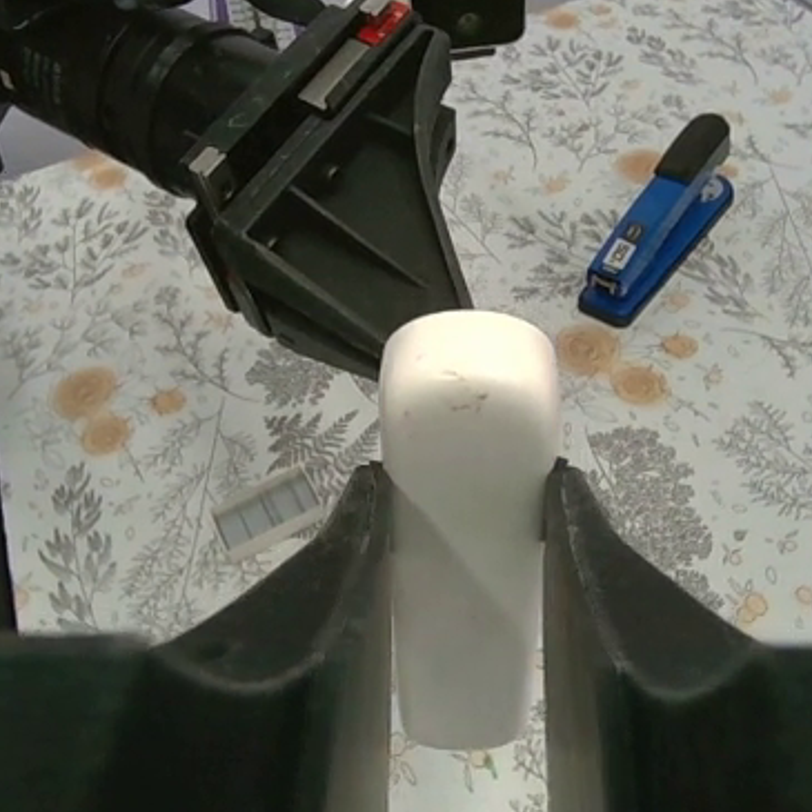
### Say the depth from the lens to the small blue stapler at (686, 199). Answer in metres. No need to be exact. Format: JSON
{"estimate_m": 0.54}

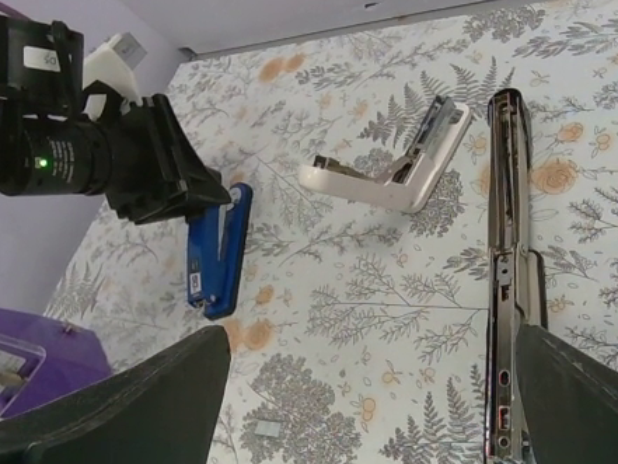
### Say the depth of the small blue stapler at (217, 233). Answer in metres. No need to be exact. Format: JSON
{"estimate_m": 0.54}

